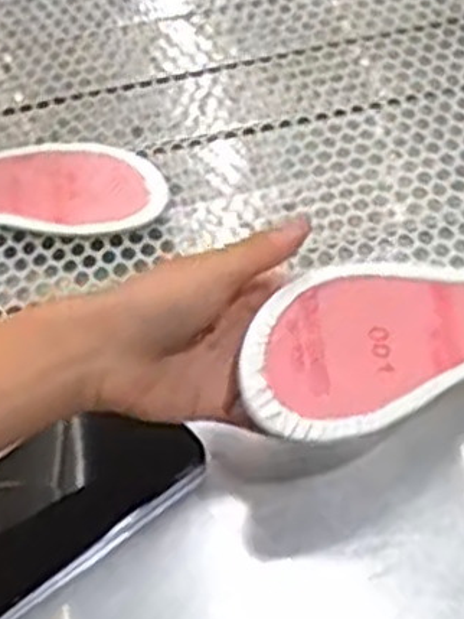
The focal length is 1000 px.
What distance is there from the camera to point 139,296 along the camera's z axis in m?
0.484

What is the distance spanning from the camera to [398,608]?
540mm

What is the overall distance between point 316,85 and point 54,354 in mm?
411

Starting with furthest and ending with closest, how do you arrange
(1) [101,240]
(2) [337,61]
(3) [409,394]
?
1. (2) [337,61]
2. (1) [101,240]
3. (3) [409,394]

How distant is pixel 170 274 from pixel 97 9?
45.1 cm

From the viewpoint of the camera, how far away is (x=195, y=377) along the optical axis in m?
0.523

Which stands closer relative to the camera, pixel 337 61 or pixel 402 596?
pixel 402 596

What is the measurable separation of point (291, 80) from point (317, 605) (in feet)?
1.407

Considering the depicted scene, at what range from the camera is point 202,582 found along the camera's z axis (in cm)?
54.5

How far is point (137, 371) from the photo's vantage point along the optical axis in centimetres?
50.4

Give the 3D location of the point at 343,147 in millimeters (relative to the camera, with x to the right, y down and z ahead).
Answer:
(84, -122, 757)

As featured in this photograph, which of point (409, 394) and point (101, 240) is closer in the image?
point (409, 394)

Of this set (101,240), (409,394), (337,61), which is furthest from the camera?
(337,61)

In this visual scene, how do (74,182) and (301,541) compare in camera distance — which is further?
(74,182)

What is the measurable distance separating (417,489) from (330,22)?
423 mm

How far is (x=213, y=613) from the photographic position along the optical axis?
1.762ft

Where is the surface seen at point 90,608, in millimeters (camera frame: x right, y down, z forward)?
(-76, 158, 539)

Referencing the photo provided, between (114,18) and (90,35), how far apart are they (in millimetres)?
27

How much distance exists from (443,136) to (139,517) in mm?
375

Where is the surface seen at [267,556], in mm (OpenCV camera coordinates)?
(18, 133, 555)

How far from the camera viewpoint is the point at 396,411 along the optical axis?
520 millimetres

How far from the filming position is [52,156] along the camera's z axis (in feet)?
2.485

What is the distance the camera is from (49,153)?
2.489ft
